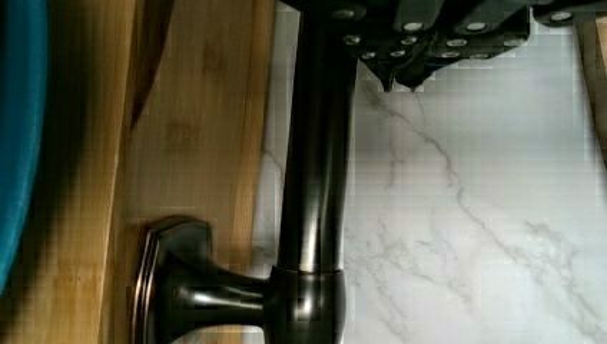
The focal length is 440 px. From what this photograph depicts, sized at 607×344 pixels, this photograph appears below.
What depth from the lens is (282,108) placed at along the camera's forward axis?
0.769ft

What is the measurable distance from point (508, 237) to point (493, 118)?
0.189 ft

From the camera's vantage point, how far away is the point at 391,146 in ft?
0.73

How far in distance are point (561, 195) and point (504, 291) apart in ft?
0.17

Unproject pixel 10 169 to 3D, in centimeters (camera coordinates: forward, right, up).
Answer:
(9.6, -6.5, -0.1)

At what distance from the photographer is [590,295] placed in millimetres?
204

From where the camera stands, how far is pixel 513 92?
21.4 cm

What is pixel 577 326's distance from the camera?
0.669ft

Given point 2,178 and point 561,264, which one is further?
point 561,264

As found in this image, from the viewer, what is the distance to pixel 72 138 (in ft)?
0.37

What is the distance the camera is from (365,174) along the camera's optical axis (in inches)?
8.89

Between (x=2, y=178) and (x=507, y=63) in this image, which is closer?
(x=2, y=178)

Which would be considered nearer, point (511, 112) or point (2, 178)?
point (2, 178)

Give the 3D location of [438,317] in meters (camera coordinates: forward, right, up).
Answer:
(0.217, 0.063, -0.073)

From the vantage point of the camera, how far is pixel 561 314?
20.6 cm

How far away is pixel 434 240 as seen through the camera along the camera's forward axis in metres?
0.22

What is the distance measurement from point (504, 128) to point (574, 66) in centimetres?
4.3

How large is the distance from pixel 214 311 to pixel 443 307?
0.13 m

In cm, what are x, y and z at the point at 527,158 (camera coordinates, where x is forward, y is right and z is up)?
(21.2, 10.4, 0.4)

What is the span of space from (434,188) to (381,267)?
0.05m

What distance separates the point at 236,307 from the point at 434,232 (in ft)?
0.40
